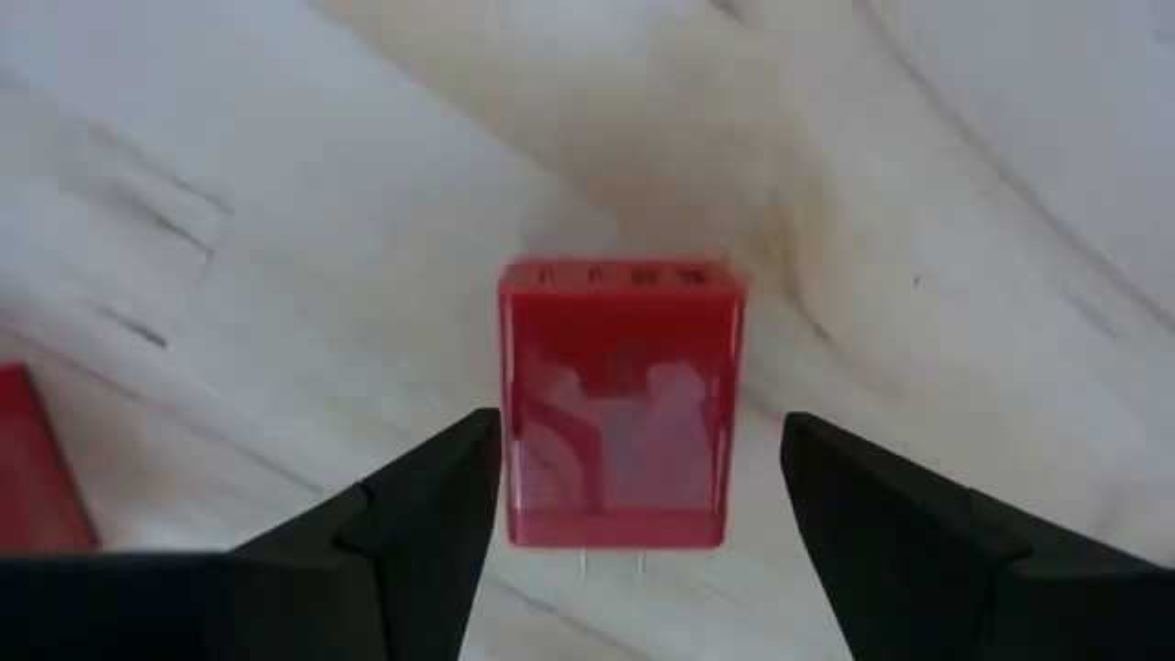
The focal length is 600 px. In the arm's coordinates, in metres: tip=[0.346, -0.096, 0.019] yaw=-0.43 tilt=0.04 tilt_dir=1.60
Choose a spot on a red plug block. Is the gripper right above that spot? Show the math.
Red plug block: at (621, 329)
Spot straight below the gripper: (647, 436)
Error right in the image ≈ -0.006 m
Error up in the image ≈ 0.022 m
Image right, in the arm's axes = (cos(yaw), sin(yaw)) = (cos(-0.43), sin(-0.43)) = (0.909, -0.417)
Image up, in the arm's axes = (-sin(yaw), cos(yaw)) = (0.417, 0.909)
Move = error right · image right + error up · image up = -0.006 · (0.909, -0.417) + 0.022 · (0.417, 0.909) = (0.004, 0.022) m
Target = tip + move = (0.346, -0.096) + (0.004, 0.022) = (0.350, -0.074) m
Length of the move = √(0.004² + 0.022²) = 0.022 m
Lined up (within 0.02 m)? 0.022 ≥ 0.02, so no
